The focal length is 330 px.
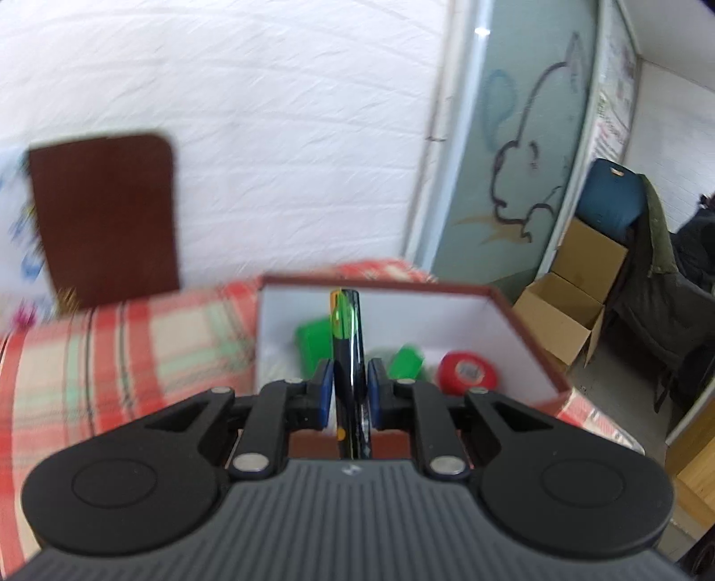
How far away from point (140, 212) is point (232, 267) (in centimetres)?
19.2

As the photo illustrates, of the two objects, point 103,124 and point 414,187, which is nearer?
point 103,124

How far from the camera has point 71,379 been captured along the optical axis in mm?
274

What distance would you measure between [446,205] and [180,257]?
22.01 inches

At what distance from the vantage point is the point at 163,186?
0.379m

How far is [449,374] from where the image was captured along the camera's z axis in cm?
35.4

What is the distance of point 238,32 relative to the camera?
1.112 feet

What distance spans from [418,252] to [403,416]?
0.701m

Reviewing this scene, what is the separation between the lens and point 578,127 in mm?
1005

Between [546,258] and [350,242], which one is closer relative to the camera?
[350,242]

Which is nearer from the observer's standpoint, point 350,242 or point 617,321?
point 350,242

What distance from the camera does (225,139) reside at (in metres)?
0.420

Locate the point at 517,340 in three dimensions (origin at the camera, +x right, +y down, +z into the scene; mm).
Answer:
(194, 59, 347)

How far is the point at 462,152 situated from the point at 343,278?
1.721ft

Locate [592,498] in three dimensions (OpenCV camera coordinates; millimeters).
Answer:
(47, 40, 41)

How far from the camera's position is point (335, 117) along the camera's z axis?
501 mm

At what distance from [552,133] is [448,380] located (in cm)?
102.4

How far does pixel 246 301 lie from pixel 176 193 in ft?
0.616

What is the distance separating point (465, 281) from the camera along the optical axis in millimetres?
1009

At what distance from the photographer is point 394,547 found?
4.0cm

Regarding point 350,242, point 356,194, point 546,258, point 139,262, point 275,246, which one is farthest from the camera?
point 546,258

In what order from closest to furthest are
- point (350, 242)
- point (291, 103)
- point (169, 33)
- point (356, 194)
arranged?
point (169, 33) → point (291, 103) → point (356, 194) → point (350, 242)

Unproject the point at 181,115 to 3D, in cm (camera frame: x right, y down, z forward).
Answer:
(-22.5, -23.3, 36.3)
